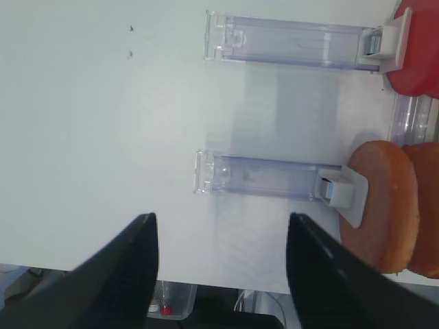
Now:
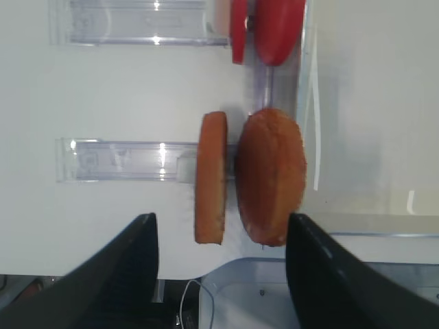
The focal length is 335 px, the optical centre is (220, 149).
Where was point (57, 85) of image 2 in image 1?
[201, 99]
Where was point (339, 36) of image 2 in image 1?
out of view
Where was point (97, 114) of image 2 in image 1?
[236, 130]
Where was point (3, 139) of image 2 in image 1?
[141, 147]
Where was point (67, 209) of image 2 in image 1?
[196, 218]
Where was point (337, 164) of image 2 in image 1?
out of view
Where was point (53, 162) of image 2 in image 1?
[188, 172]
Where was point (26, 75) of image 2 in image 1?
[171, 87]
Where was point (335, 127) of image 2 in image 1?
out of view
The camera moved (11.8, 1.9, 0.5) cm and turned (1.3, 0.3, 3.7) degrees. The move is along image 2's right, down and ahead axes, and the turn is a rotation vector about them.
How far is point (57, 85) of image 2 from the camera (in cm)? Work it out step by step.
Same point in image 1: (201, 99)
Lens distortion: small
Without the rotation = (201, 99) rotated by (-1.3, -0.3, -3.7) degrees = (196, 108)
Shift in x = 196 − 57 = 139 px
Pixels from centre = 196 − 220 = -24 px
Depth = (focal length × move right − pixels from centre × move ahead) ÷ shift = (335 × 11.8 − (-24) × 0.5) ÷ 139 = (3953 − (-12)) ÷ 139 = 3965 ÷ 139 = 28.5 cm
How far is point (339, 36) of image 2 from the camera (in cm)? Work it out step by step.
Same point in image 1: out of view, so can't triangulate
Estimated depth ≈ 27.6 cm
